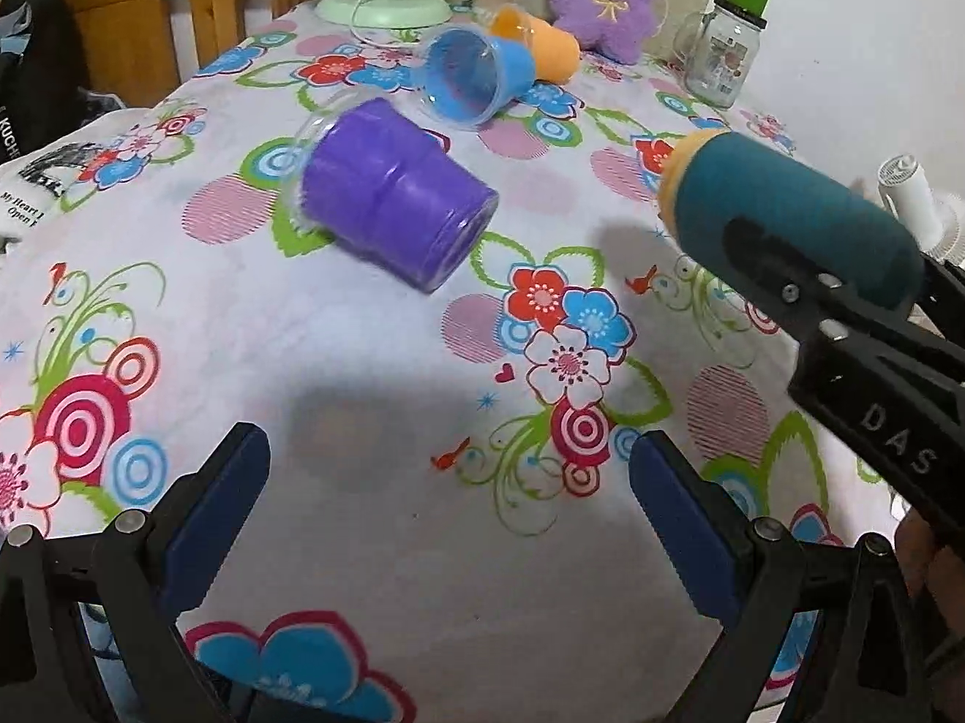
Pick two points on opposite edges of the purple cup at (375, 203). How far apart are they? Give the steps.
True size ~ 6.3 cm
Edges: (344, 242), (430, 136)
Apparent size = sqrt((430 - 344)**2 + (242 - 136)**2) = 136 px
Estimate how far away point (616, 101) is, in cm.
39.7
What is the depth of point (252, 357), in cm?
17.9
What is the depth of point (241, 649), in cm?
10.6
